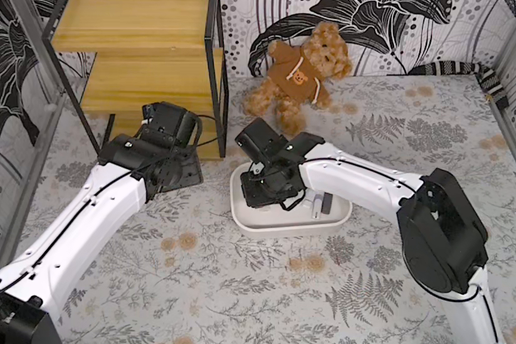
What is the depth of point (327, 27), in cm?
114.2
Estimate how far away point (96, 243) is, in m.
0.504
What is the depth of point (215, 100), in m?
0.910
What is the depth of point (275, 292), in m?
0.881
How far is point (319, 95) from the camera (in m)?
1.150
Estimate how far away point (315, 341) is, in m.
0.822
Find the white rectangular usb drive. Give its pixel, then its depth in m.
(323, 283), 0.885 m
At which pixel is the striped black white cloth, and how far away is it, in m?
(488, 79), 1.231 m
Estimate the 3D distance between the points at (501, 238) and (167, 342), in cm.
69.5
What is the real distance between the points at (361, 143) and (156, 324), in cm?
60.1
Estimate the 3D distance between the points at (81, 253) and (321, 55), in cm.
76.7
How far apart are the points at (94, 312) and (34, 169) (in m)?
0.423
